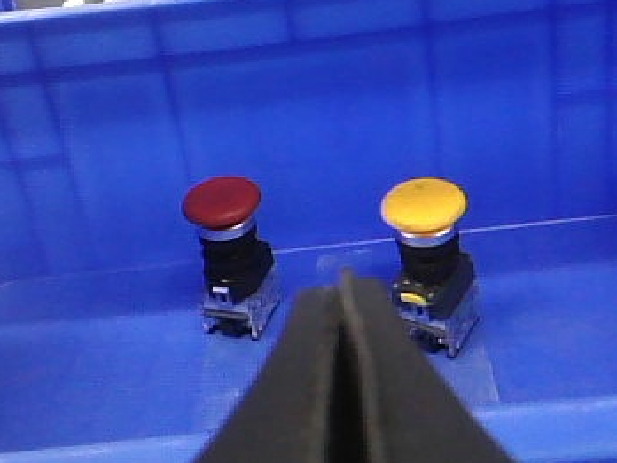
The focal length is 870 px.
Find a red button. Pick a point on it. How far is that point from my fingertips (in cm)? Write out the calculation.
Where the fingertips would meet: pixel (346, 350), depth ≈ 11.7 cm
Red button: pixel (226, 203), depth ≈ 42.5 cm
Ahead = object depth − fingertip depth = 42.5 − 11.7 = 30.8 cm
Right of the fingertips ≈ -5.1 cm
Down from the fingertips ≈ 1.3 cm
Total distance = √(ahead² + right² + down²) = √(30.8² + (-5.1)² + 1.3²) = 31.2 cm
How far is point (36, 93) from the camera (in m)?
0.47
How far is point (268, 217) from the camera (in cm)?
50.1
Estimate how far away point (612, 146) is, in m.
0.48
